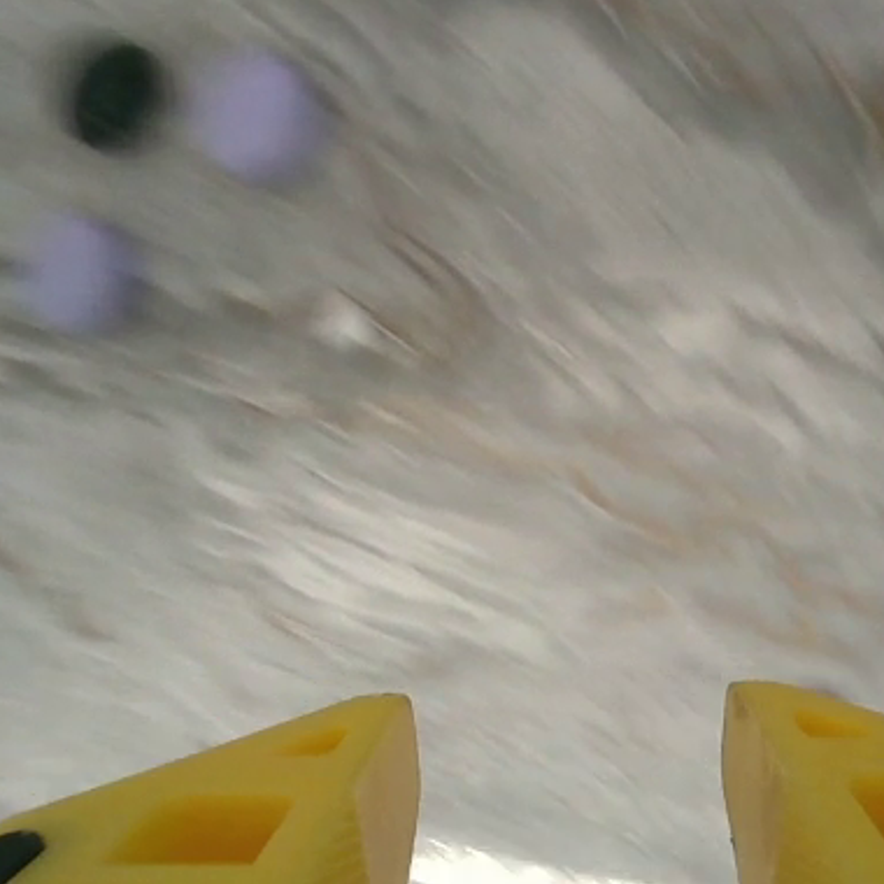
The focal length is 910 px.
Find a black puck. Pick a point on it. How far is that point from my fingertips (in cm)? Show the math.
Where the fingertips would meet: pixel (569, 731), depth ≈ 9.3 cm
Black puck: pixel (119, 77), depth ≈ 37.8 cm
Ahead = object depth - fingertip depth = 37.8 - 9.3 = 28.5 cm
Right of the fingertips ≈ -18.5 cm
Down from the fingertips ≈ -16.5 cm
Straight-line distance = sqrt(ahead^2 + right^2 + down^2) = sqrt(28.5^2 + (-18.5)^2 + (-16.5)^2) = 37.8 cm
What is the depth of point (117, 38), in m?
0.41
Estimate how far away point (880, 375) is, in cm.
27.1
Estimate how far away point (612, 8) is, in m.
0.32
